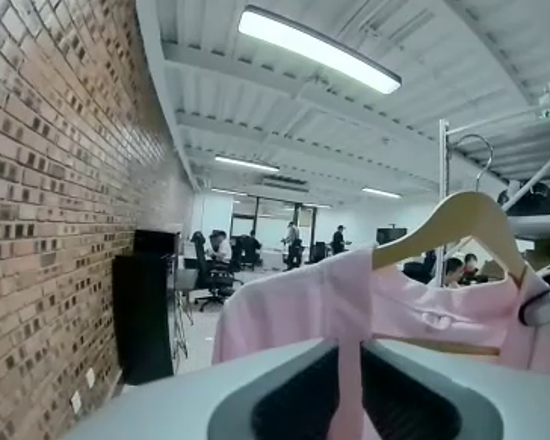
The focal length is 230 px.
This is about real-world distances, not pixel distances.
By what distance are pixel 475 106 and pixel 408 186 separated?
2413 mm

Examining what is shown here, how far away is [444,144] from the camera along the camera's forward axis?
0.950 meters

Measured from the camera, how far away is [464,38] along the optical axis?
1096 mm

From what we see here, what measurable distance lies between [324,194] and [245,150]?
1795 mm

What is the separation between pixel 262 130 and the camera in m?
3.753

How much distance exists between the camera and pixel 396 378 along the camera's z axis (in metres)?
0.066

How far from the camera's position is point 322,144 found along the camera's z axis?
3.780 meters

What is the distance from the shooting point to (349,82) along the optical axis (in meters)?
2.171

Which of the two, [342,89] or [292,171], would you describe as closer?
[342,89]

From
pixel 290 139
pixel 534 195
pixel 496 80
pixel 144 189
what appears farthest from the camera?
pixel 290 139

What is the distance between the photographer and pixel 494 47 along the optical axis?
3.163 ft

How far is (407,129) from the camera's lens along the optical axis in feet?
8.974

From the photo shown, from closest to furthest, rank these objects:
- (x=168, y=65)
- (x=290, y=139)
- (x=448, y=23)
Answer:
(x=448, y=23) → (x=168, y=65) → (x=290, y=139)

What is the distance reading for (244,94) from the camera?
2.812m

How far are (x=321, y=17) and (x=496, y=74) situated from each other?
1.713m

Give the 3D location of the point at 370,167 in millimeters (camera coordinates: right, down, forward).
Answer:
(1793, -1045, 4023)

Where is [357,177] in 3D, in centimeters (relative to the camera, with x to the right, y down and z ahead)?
(161.5, -87.2, 430.8)

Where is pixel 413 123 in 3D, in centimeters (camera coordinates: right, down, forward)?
(182.4, -138.7, 259.2)

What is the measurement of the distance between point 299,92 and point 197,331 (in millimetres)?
3167

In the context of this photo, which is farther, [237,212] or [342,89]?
[237,212]

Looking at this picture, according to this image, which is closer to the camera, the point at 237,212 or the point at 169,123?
the point at 169,123

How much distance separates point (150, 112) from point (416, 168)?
436.2 cm
